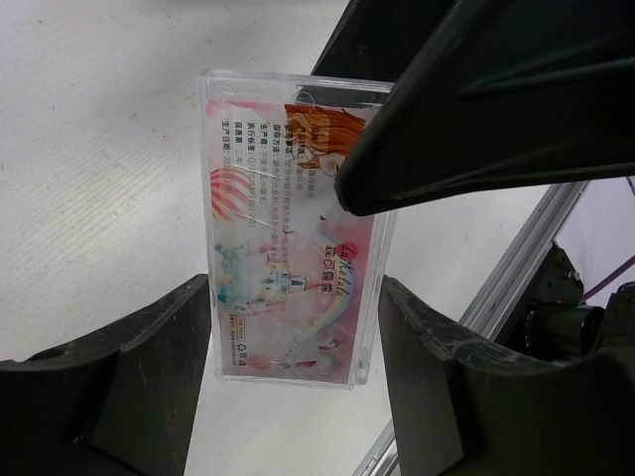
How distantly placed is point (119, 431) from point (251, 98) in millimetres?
85

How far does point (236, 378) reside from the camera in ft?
0.508

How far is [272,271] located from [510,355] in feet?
0.255

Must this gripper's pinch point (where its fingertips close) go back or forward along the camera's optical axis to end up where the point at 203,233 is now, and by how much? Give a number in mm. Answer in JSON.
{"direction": "forward", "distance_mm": 107}

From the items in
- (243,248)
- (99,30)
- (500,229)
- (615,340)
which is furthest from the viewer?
(500,229)

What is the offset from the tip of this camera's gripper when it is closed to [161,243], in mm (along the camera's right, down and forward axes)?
(-88, -16, 94)

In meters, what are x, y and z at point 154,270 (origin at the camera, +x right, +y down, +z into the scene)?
(-0.096, 0.018, 0.240)

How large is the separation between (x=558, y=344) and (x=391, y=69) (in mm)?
350

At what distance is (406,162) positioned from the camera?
8.8cm

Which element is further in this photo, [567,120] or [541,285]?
[541,285]

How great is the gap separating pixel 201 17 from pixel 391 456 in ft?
1.193

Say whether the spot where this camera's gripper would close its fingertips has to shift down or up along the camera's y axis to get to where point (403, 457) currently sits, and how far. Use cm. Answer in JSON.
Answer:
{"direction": "down", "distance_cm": 4.3}

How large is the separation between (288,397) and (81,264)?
162 mm

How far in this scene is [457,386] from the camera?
0.068 m

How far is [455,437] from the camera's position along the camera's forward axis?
0.224 feet

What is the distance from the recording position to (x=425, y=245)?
1.151ft

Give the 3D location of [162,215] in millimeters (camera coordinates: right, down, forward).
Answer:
(-93, -16, 245)

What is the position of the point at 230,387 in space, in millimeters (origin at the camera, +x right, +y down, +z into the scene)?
(-53, 97, 259)

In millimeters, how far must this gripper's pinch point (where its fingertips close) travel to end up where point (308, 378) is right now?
39

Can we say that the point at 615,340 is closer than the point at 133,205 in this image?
No

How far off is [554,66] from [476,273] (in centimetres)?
33.2

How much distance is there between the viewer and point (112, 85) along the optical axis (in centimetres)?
23.6

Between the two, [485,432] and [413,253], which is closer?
[485,432]

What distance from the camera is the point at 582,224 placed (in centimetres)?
47.6

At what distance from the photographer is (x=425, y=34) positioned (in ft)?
0.411

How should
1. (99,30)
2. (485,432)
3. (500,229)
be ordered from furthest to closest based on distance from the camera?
(500,229) > (99,30) > (485,432)

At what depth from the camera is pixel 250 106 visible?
0.107 metres
